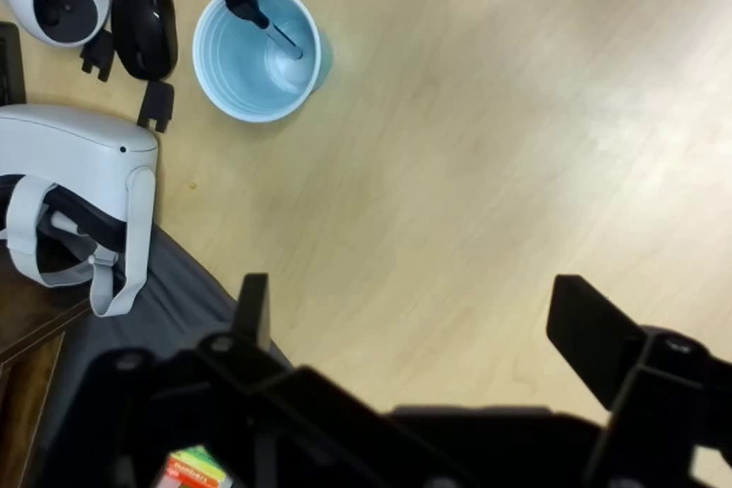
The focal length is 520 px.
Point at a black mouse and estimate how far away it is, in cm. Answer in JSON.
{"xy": [143, 14], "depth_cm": 47.8}
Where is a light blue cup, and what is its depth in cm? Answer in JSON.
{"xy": [256, 84], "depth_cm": 45.5}
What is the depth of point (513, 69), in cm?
44.0
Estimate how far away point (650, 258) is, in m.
0.459
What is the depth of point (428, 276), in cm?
51.0
